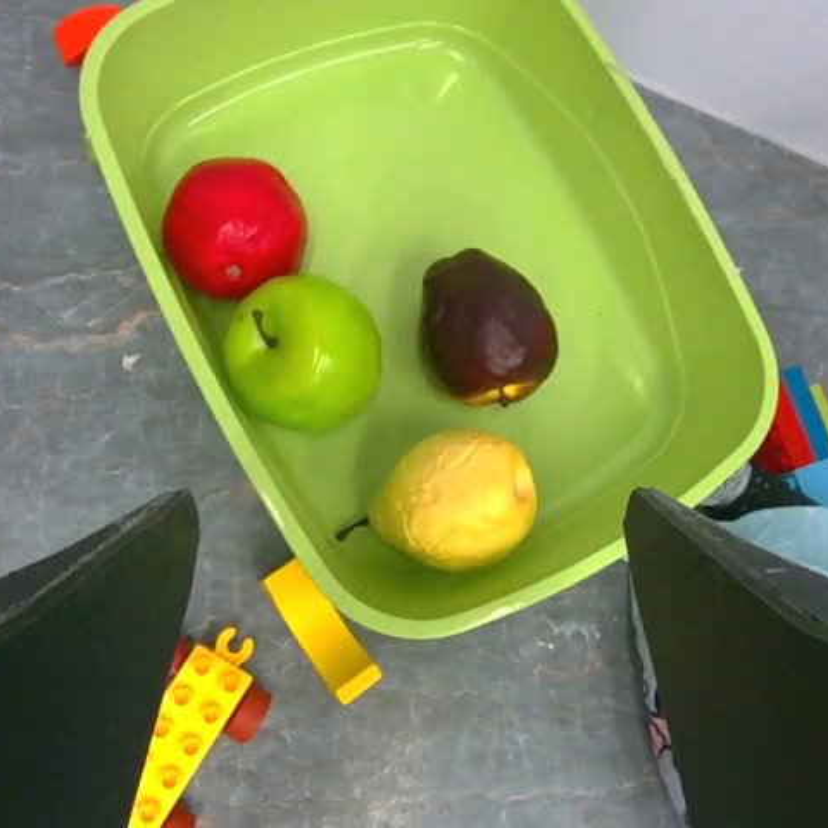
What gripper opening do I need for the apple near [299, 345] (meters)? 0.077 meters
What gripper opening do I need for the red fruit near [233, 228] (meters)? 0.071 meters
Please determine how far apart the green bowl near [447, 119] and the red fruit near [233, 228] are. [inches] 7.3 inches
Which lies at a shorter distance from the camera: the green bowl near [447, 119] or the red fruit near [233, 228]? The red fruit
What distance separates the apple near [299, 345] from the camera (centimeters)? 35.4 centimeters
